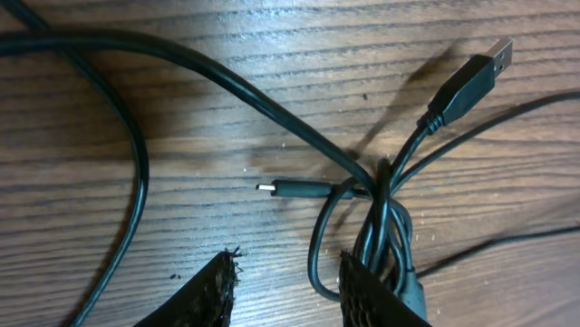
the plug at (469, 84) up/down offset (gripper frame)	4.8 centimeters up
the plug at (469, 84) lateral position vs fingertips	7.6 centimeters to the right
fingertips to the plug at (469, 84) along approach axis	5.4 centimeters
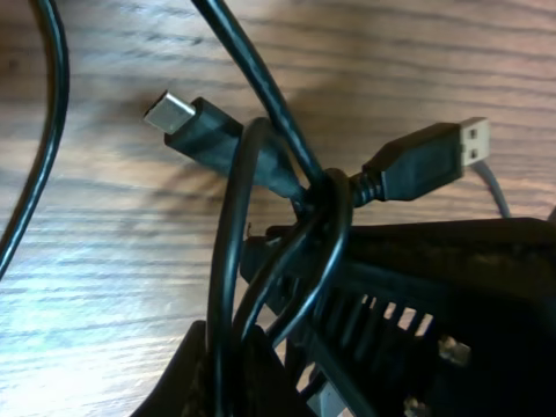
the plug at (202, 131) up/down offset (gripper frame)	5.0 centimeters up
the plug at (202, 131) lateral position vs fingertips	0.6 centimeters to the left
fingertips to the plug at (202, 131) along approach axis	1.5 centimeters
